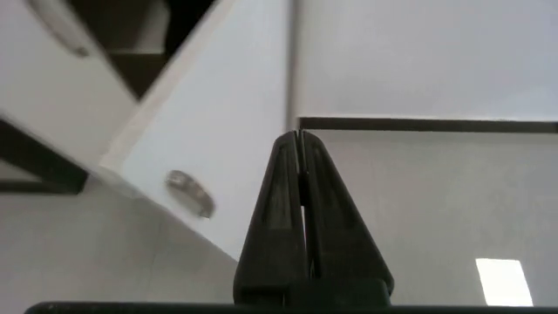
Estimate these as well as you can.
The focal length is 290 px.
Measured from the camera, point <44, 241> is 934 millimeters away.
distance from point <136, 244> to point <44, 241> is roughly 309 millimeters
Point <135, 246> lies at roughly 919 millimeters from the camera.
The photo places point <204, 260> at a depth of 893 millimeters.
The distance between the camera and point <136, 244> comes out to 920 millimeters.
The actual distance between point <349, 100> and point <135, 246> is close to 809 millimeters.
